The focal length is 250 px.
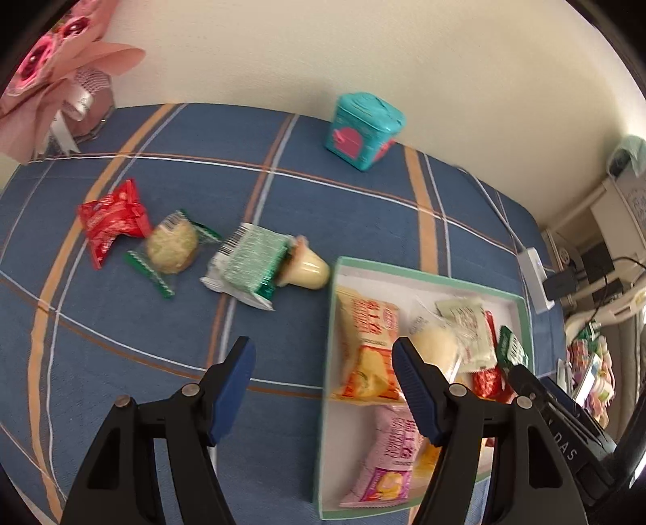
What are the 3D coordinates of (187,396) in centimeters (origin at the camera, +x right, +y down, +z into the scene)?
(-4.5, 4.0, 6.7)

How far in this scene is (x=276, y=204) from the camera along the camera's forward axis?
0.832 feet

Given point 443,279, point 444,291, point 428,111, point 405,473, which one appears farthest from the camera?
point 428,111

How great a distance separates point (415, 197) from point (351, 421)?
285 mm

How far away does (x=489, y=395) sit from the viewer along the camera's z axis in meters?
0.215

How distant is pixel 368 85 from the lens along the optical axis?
0.947 ft

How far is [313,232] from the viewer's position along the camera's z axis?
0.251 meters

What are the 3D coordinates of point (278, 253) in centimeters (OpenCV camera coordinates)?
(-3.5, -1.9, 19.8)

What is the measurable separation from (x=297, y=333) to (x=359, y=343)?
0.058 meters

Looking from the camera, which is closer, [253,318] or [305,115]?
[253,318]

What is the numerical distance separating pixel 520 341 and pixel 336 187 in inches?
13.11

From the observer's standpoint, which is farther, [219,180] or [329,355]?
[219,180]

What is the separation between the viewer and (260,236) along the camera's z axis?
20.7 centimetres

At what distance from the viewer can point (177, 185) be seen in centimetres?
23.5

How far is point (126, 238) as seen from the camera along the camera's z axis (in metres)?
0.198

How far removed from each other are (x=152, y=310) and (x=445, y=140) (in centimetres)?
49.2

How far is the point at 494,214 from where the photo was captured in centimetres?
37.4
